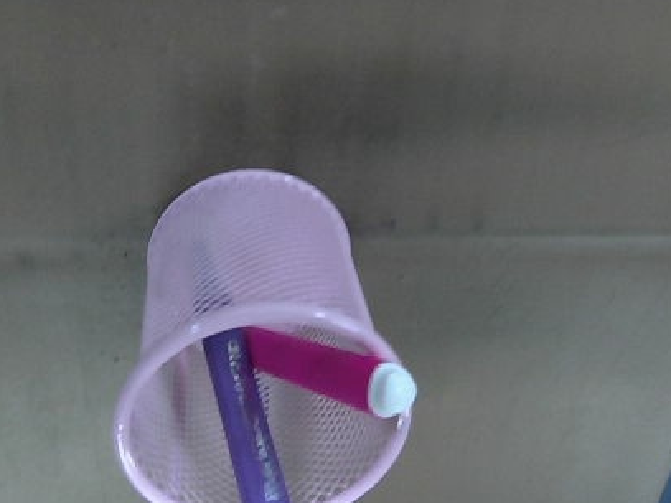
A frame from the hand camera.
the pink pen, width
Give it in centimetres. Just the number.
1.4

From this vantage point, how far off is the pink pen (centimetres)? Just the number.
21.6

